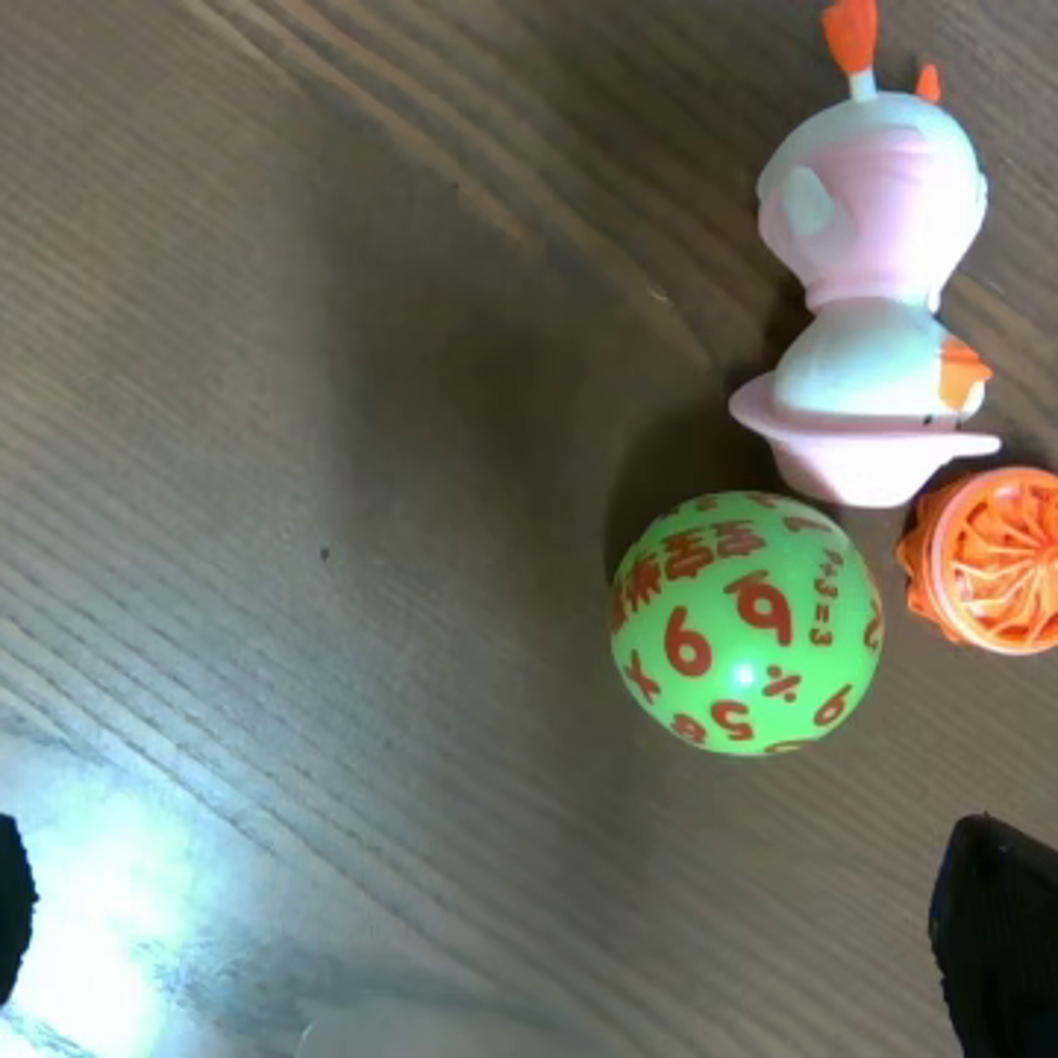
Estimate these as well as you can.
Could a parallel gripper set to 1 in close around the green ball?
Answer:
No.
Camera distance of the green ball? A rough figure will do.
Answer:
Approx. 8 in.
